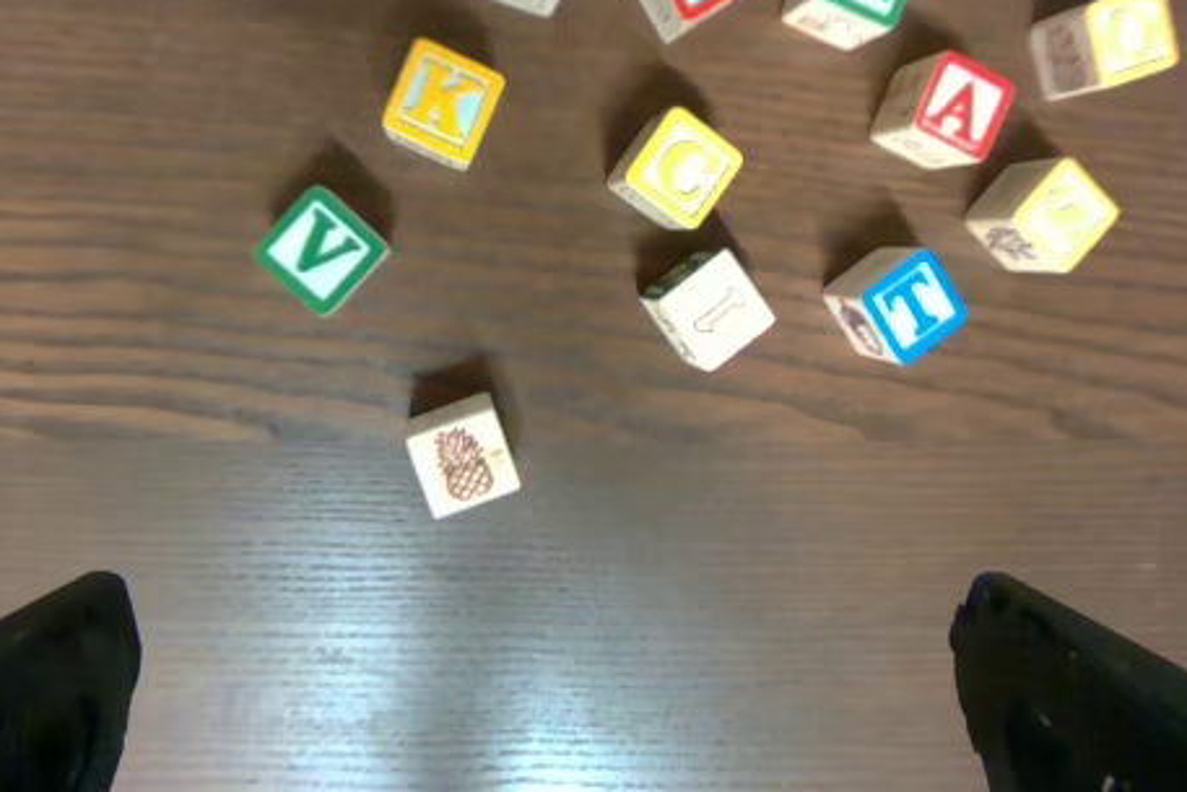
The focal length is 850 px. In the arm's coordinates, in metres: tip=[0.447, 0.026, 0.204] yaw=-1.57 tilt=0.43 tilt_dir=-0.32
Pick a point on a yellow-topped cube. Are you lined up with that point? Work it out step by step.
Yellow-topped cube: pixel (448, 89)
Going straight down, the gripper lands at: (451, 389)
Gap right in the image ≈ -0.004 m
Gap up in the image ≈ 0.098 m
Image right, in the arm's axes = (cos(yaw), sin(yaw)) = (cos(-1.57), sin(-1.57)) = (0.001, -1.000)
Image up, in the arm's axes = (-sin(yaw), cos(yaw)) = (1.000, 0.001)
Move = gap right × image right + gap up × image up = -0.004 × (0.001, -1.000) + 0.098 × (1.000, 0.001) = (0.098, 0.004) m
Goal = tip + move = (0.447, 0.026) + (0.098, 0.004) = (0.545, 0.030) m
Length of the move = √(0.098² + 0.004²) = 0.098 m
Lined up (within 0.02 m)? 0.098 ≥ 0.02, so no
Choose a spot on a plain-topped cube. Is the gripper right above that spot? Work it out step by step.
Plain-topped cube: pixel (707, 310)
Going straight down, the gripper lands at: (451, 389)
Gap right in the image ≈ 0.082 m
Gap up in the image ≈ 0.030 m
Image right, in the arm's axes = (cos(yaw), sin(yaw)) = (cos(-1.57), sin(-1.57)) = (0.001, -1.000)
Image up, in the arm's axes = (-sin(yaw), cos(yaw)) = (1.000, 0.001)
Move = gap right × image right + gap up × image up = 0.082 × (0.001, -1.000) + 0.030 × (1.000, 0.001) = (0.030, -0.082) m
Goal = tip + move = (0.447, 0.026) + (0.030, -0.082) = (0.477, -0.056) m
Length of the move = √(0.030² + (-0.082)²) = 0.087 m
Lined up (within 0.02 m)? 0.087 ≥ 0.02, so no
